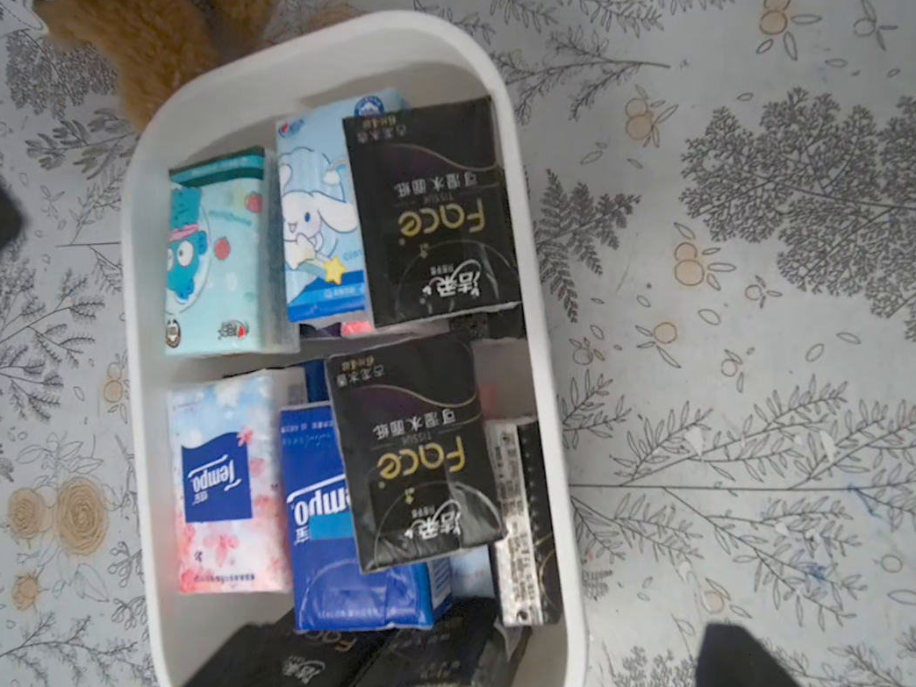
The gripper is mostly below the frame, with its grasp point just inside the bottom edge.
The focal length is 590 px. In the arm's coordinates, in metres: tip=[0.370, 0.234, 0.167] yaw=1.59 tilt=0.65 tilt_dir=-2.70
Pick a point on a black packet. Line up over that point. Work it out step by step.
Black packet: pixel (423, 154)
Going straight down, the gripper lands at: (577, 539)
Offset right in the image ≈ -0.051 m
Offset up in the image ≈ 0.115 m
Image right, in the arm's axes = (cos(yaw), sin(yaw)) = (cos(1.59), sin(1.59)) = (-0.019, 1.000)
Image up, in the arm's axes = (-sin(yaw), cos(yaw)) = (-1.000, -0.019)
Move = offset right · image right + offset up · image up = -0.051 · (-0.019, 1.000) + 0.115 · (-1.000, -0.019) = (-0.114, -0.053) m
Target = tip + move = (0.370, 0.234) + (-0.114, -0.053) = (0.256, 0.181) m
Length of the move = √((-0.114)² + (-0.053)²) = 0.126 m
Lined up before moving (within 0.02 m)? 0.126 ≥ 0.02, so no
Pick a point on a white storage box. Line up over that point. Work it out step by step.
White storage box: pixel (411, 52)
Going straight down, the gripper lands at: (577, 539)
Offset right in the image ≈ -0.055 m
Offset up in the image ≈ 0.150 m
Image right, in the arm's axes = (cos(yaw), sin(yaw)) = (cos(1.59), sin(1.59)) = (-0.019, 1.000)
Image up, in the arm's axes = (-sin(yaw), cos(yaw)) = (-1.000, -0.019)
Move = offset right · image right + offset up · image up = -0.055 · (-0.019, 1.000) + 0.150 · (-1.000, -0.019) = (-0.149, -0.058) m
Target = tip + move = (0.370, 0.234) + (-0.149, -0.058) = (0.221, 0.176) m
Length of the move = √((-0.149)² + (-0.058)²) = 0.160 m
Lined up before moving (within 0.02 m)? 0.160 ≥ 0.02, so no
